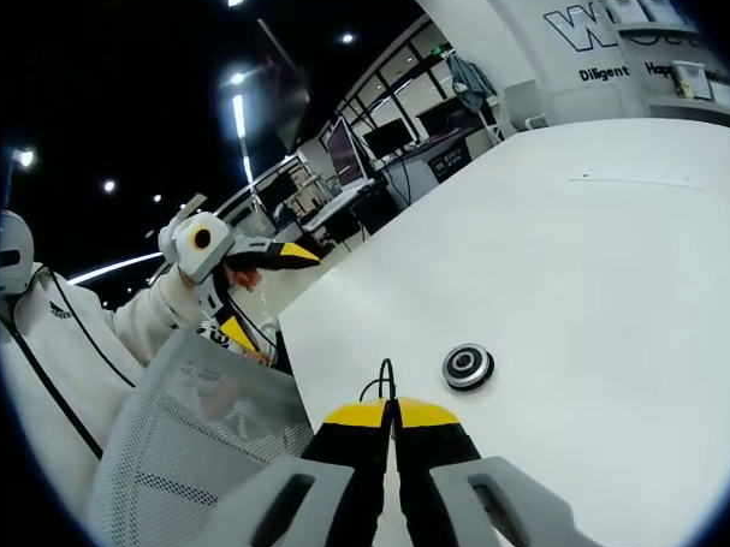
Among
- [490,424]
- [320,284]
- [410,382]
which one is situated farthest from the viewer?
[320,284]

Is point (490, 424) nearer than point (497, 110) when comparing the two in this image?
Yes

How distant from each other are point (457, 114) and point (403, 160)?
824mm

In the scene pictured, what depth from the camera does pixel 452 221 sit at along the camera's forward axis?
48.0 centimetres

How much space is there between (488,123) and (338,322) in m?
2.553

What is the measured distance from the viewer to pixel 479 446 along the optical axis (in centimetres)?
14.0

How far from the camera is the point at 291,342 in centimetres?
45.6

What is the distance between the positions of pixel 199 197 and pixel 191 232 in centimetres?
511.7

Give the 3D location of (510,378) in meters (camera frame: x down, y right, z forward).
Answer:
(0.085, 0.117, 0.170)

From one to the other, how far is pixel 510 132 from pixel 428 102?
5.727 ft

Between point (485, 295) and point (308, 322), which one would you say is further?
point (308, 322)

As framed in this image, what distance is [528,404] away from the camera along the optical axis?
141mm

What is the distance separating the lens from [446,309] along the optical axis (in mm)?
289

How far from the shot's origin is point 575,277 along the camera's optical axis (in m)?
0.197

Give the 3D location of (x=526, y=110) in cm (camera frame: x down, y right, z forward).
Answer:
(-146.2, 138.2, 155.4)

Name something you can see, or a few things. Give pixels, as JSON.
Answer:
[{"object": "ring", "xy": [385, 381]}]

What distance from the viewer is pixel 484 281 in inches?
11.30

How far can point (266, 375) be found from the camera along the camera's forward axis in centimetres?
33.8
